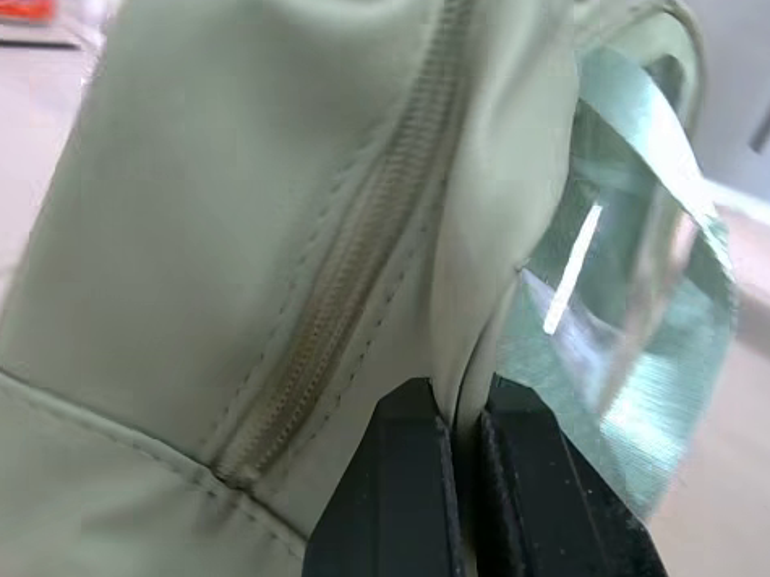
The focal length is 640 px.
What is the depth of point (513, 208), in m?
0.084
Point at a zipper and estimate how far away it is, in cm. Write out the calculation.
Pixel: (380, 214)
Opposite edges: (248, 487), (468, 30)
Size in the image = √((468 - 248)² + (487 - 30)²) = 507 px
True size ≈ 7.9 cm
Depth = focal length · true size / size in the image = 640 · 7.9 / 507 = 10.0 cm
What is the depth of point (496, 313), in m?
0.079
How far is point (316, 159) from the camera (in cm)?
9.9
